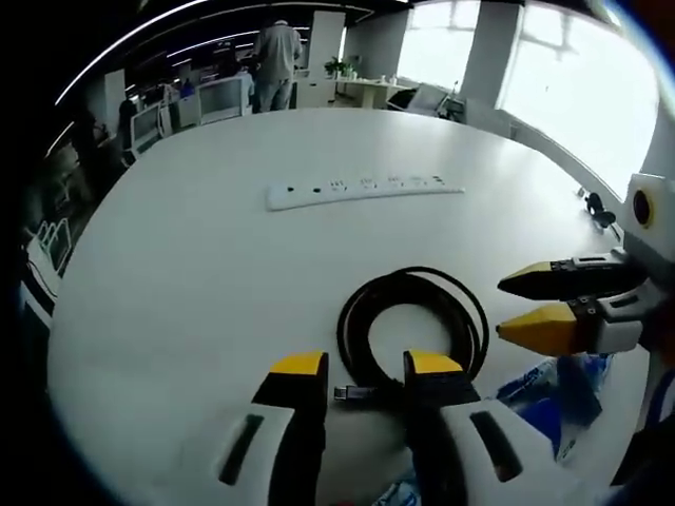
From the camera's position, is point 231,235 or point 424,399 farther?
point 231,235

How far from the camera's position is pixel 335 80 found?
218.8 cm

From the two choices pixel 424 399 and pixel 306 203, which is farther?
pixel 306 203

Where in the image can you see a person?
(276, 53)

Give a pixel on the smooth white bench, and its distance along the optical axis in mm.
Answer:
(190,264), 171 mm

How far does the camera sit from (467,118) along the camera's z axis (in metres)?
1.006

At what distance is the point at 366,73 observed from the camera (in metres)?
3.776

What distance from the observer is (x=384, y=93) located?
2509 millimetres

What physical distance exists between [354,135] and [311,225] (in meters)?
0.322

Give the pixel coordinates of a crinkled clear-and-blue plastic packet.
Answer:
[553, 385]

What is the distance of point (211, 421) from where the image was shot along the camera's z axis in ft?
0.302

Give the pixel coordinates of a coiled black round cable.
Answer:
(413,322)

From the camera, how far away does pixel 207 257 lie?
179 millimetres

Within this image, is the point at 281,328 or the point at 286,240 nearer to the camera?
the point at 281,328

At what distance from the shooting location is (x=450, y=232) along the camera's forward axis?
246 millimetres

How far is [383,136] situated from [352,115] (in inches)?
8.82

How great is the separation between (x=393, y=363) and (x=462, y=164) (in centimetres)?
43.2

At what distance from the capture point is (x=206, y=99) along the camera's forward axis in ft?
3.546

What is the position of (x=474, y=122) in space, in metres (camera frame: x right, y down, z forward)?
(0.686, -0.816, 1.025)

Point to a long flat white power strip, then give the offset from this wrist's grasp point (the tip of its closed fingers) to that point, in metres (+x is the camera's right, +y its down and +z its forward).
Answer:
(364,190), offset (0.009, -0.139, 0.155)

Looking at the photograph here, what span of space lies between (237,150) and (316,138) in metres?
0.163

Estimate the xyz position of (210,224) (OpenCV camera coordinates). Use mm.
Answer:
(-168, -40, 209)
